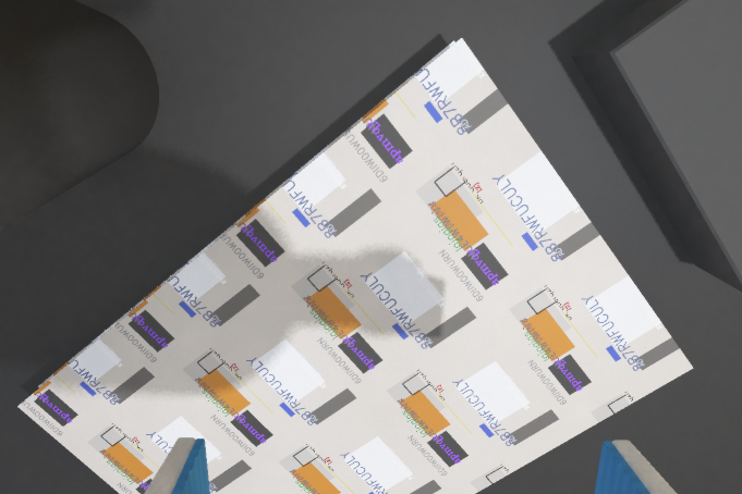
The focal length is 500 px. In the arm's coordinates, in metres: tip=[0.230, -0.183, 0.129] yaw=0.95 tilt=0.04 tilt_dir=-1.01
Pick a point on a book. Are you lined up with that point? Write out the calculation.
Book: at (376, 321)
Spot straight below the gripper: (384, 313)
Gap right in the picture ≈ -0.003 m
Gap up in the picture ≈ -0.004 m
Picture right, in the arm's axes = (cos(yaw), sin(yaw)) = (cos(0.95), sin(0.95)) = (0.582, 0.813)
Picture up, in the arm's axes = (-sin(yaw), cos(yaw)) = (-0.813, 0.582)
Move = gap right × picture right + gap up × picture up = -0.003 × (0.582, 0.813) + (-0.004) × (-0.813, 0.582) = (0.002, -0.005) m
New position = tip + move = (0.230, -0.183) + (0.002, -0.005) = (0.232, -0.188) m
Length of the move = √(0.002² + (-0.005)²) = 0.005 m
Lined up (within 0.02 m)? 0.005 < 0.02, so yes
